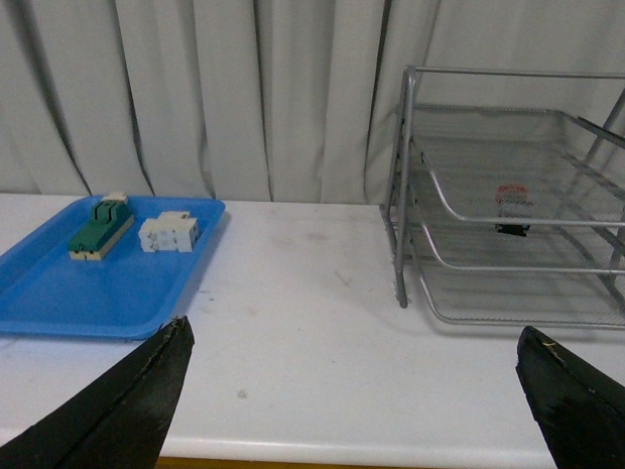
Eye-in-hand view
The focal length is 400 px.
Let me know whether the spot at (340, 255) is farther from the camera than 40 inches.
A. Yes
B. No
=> B. No
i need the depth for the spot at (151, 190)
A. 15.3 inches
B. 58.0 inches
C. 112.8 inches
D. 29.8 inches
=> D. 29.8 inches
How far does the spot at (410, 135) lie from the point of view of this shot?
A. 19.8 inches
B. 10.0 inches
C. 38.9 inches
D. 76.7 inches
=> A. 19.8 inches
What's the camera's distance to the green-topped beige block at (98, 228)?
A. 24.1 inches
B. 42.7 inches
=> A. 24.1 inches
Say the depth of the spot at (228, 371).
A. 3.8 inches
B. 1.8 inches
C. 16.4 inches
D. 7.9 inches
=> C. 16.4 inches
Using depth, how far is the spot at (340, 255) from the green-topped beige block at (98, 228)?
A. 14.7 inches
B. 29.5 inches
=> A. 14.7 inches
